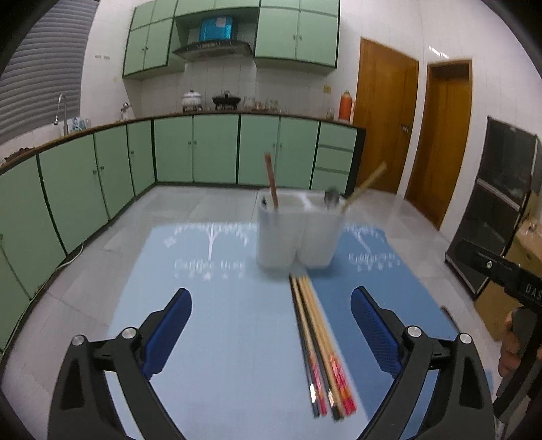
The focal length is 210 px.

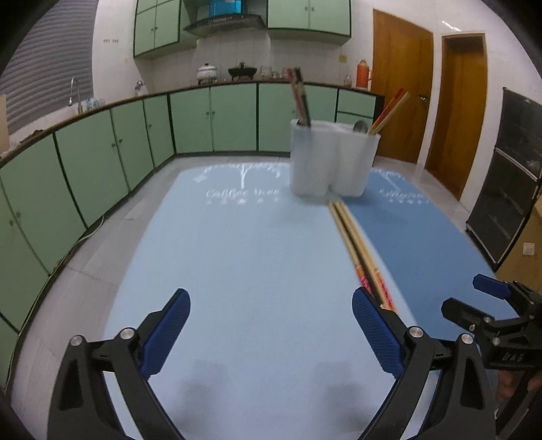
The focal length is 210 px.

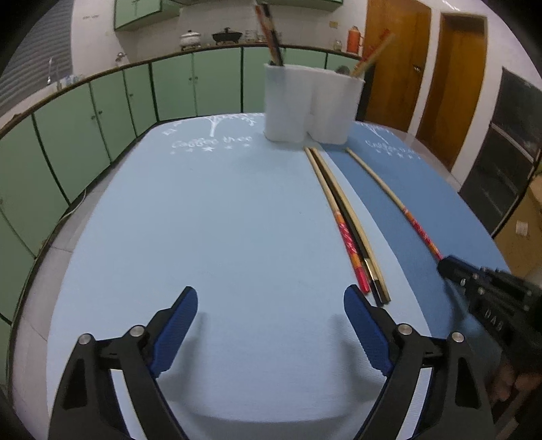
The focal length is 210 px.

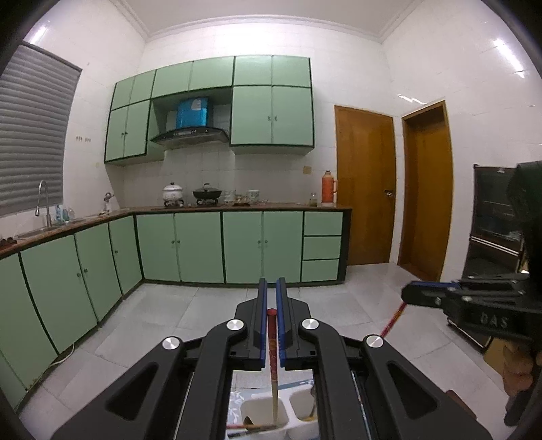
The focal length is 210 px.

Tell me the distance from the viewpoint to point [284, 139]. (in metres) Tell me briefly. Looks like 1.795 m.
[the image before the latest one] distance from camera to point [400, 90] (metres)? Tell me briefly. Maybe 1.772 m.
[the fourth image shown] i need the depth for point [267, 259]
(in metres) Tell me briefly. Roughly 1.919 m from the viewpoint.
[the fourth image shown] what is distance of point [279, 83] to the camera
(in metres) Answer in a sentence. That's 1.667 m.
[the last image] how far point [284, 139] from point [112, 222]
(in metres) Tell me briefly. Approximately 1.724 m.
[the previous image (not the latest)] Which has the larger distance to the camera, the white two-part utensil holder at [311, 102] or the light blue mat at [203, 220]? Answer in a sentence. The white two-part utensil holder, it's more distant.
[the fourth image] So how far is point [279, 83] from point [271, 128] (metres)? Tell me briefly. Estimated: 0.516 m.
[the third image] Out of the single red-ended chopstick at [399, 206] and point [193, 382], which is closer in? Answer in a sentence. Point [193, 382] is the nearer one.
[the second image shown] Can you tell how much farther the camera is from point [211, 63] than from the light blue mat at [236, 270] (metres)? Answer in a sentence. The gap is 1.565 m.
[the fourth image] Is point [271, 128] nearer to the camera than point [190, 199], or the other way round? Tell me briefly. Point [271, 128].
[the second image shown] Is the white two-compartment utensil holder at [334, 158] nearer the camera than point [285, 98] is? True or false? True.
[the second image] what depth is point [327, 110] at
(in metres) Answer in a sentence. Point [327, 110] sits about 1.641 m away.
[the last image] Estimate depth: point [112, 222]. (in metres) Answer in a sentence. The depth is 1.415 m.
